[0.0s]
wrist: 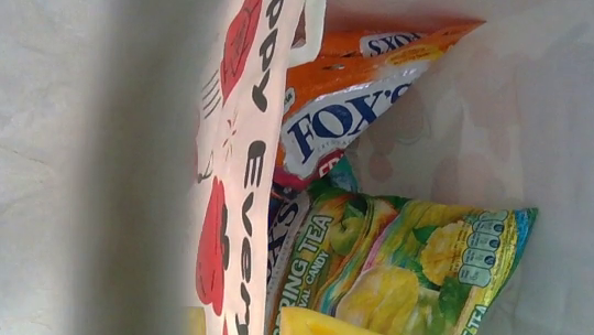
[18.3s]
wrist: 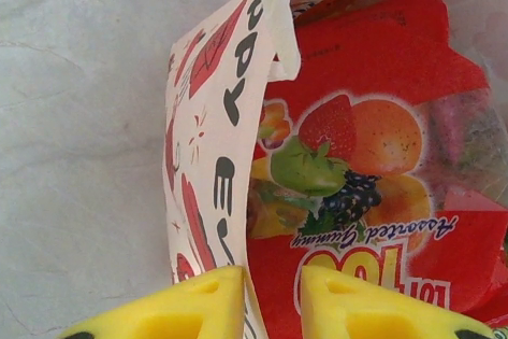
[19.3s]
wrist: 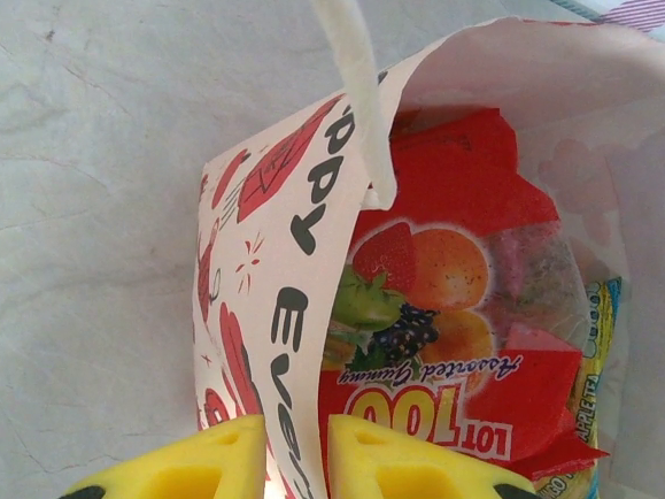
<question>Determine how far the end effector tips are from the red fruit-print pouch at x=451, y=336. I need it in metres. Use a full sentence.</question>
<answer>The distance separating the red fruit-print pouch at x=451, y=336 from the fingertips is 0.106 meters.</answer>
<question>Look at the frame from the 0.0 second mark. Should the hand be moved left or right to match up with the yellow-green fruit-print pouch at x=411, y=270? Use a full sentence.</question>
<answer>Relative to the gripper, the yellow-green fruit-print pouch at x=411, y=270 is on the right.</answer>
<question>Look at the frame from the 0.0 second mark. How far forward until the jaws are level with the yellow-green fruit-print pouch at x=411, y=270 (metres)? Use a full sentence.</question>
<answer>The approach depth from the fingertips to the yellow-green fruit-print pouch at x=411, y=270 is about 0.083 meters.</answer>
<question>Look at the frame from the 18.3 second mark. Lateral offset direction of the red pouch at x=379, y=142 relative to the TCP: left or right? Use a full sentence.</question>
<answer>The side of the gripper that the red pouch at x=379, y=142 is on is the right.</answer>
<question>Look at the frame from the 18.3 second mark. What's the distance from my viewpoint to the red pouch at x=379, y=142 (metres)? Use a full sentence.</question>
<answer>The camera sees the red pouch at x=379, y=142 at a depth of 0.176 meters.</answer>
